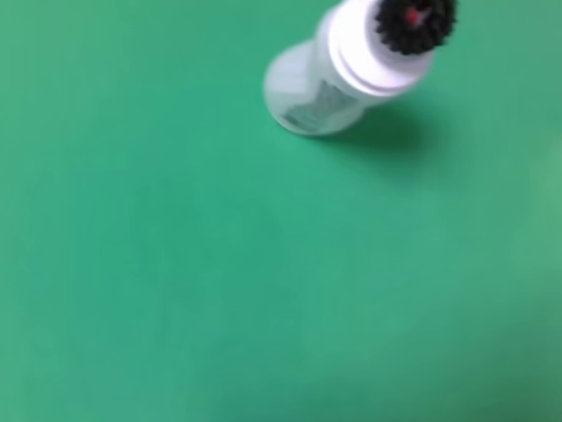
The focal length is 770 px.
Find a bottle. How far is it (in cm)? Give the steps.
Pixel: (369, 53)
Edges: (330, 12), (395, 96)
Size in pixels = √((395 − 330)² + (96 − 12)²) = 106 px
True size ≈ 4.0 cm
Depth = focal length × true size / size in pixels = 770 × 4.0 / 106 = 29.1 cm
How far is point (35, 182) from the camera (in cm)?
38.5
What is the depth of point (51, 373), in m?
0.385
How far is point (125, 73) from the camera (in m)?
0.393
